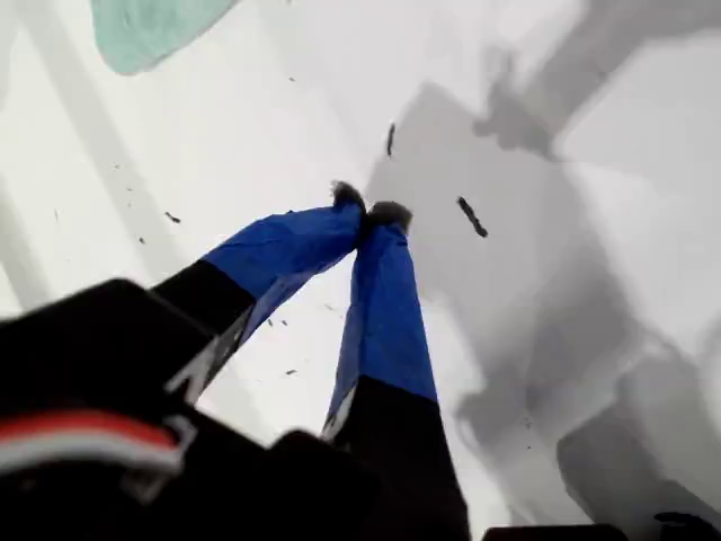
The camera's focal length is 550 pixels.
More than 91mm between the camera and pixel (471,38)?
yes
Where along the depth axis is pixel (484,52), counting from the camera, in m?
0.197m
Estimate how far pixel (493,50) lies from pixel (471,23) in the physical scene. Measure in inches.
0.5in
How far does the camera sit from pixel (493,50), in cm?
19.6cm
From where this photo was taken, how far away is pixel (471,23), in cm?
19.6cm
